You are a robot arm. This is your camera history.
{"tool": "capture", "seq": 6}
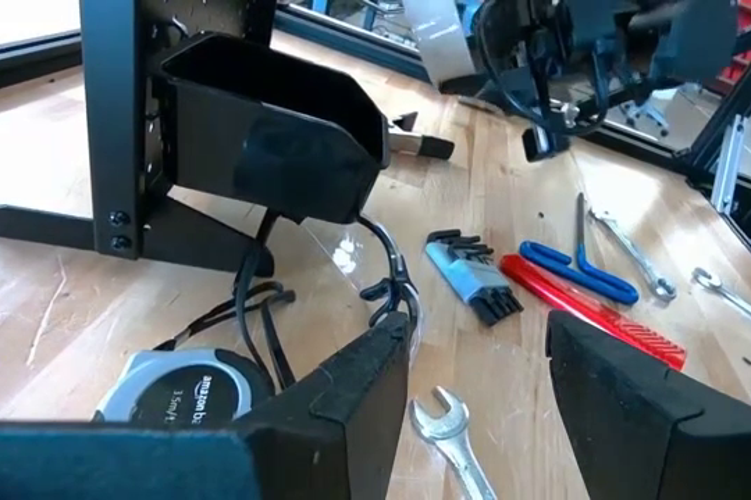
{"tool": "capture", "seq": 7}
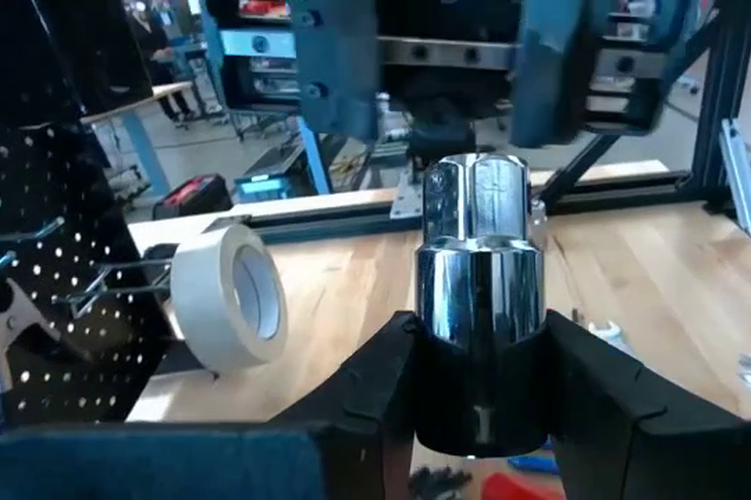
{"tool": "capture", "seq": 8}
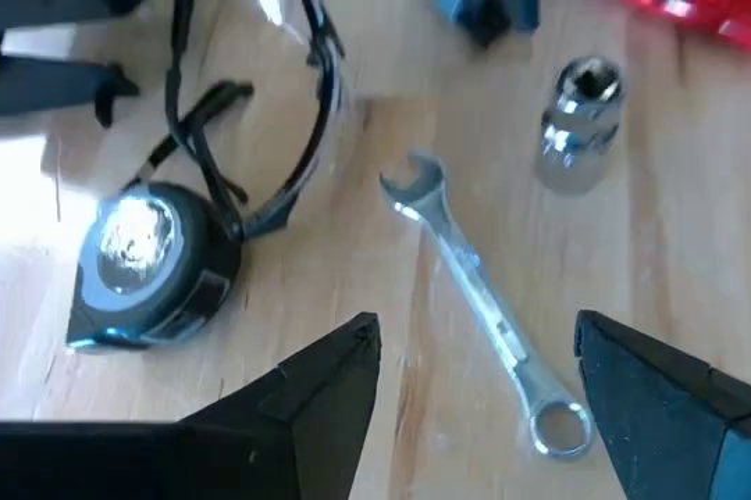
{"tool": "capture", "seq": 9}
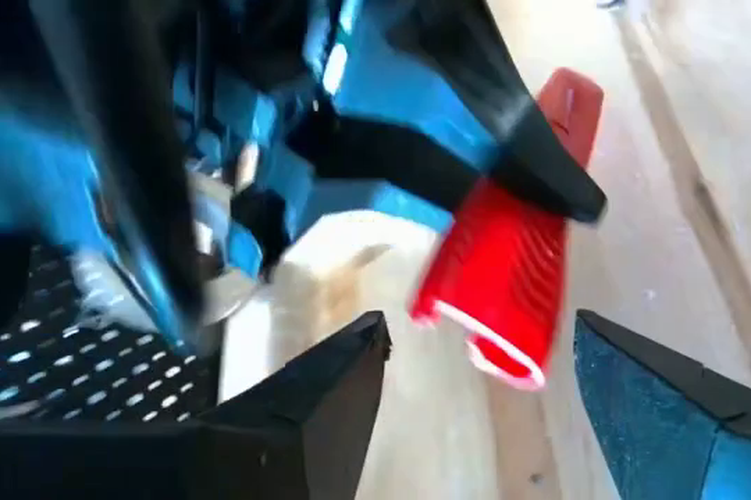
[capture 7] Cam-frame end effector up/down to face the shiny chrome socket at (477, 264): up
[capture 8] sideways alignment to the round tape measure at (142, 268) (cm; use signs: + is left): +12.4
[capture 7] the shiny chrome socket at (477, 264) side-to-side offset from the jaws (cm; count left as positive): +0.4
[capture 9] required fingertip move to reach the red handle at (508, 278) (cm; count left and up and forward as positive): (-0.5, +1.5, -0.2)
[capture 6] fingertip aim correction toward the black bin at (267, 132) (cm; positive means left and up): (+8.7, +3.9)
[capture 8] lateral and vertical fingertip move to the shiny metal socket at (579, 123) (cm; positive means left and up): (-3.4, +4.6)
